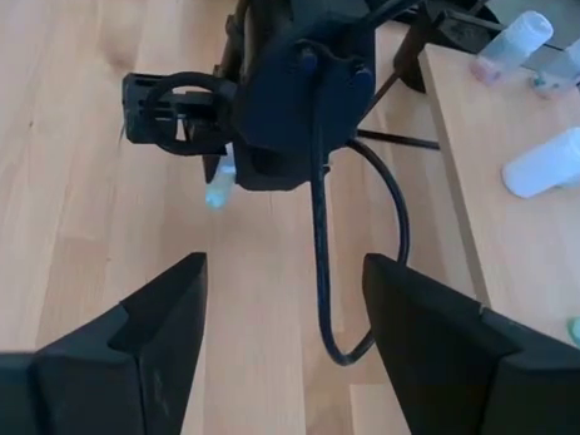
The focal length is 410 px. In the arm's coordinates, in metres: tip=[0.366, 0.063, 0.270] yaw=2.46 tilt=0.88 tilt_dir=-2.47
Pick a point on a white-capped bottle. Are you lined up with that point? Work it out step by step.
White-capped bottle: at (561, 158)
Spot straight below the gripper: (174, 374)
Offset right in the picture ≈ 0.262 m
Offset up in the picture ≈ 0.144 m
Picture right, in the arm's axes = (cos(yaw), sin(yaw)) = (cos(2.46), sin(2.46)) = (-0.777, 0.630)
Picture up, in the arm's axes = (-sin(yaw), cos(yaw)) = (-0.630, -0.777)
Move = offset right * picture right + offset up * picture up = 0.262 * (-0.777, 0.630) + 0.144 * (-0.630, -0.777) = (-0.294, 0.053) m
Target = tip + move = (0.366, 0.063) + (-0.294, 0.053) = (0.072, 0.116) m
Distance to move = sqrt((-0.294)^2 + 0.053^2) = 0.299 m
Lined up (within 0.02 m)? 0.299 >= 0.02, so no
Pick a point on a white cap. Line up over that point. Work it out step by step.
White cap: at (528, 33)
Spot straight below the gripper: (174, 374)
Offset right in the picture ≈ 0.265 m
Offset up in the picture ≈ 0.269 m
Picture right, in the arm's axes = (cos(yaw), sin(yaw)) = (cos(2.46), sin(2.46)) = (-0.777, 0.630)
Picture up, in the arm's axes = (-sin(yaw), cos(yaw)) = (-0.630, -0.777)
Move = offset right * picture right + offset up * picture up = 0.265 * (-0.777, 0.630) + 0.269 * (-0.630, -0.777) = (-0.375, -0.042) m
Target = tip + move = (0.366, 0.063) + (-0.375, -0.042) = (-0.009, 0.021) m
Distance to move = sqrt((-0.375)^2 + (-0.042)^2) = 0.377 m
Lined up to begin with (within 0.02 m)? 0.377 >= 0.02, so no
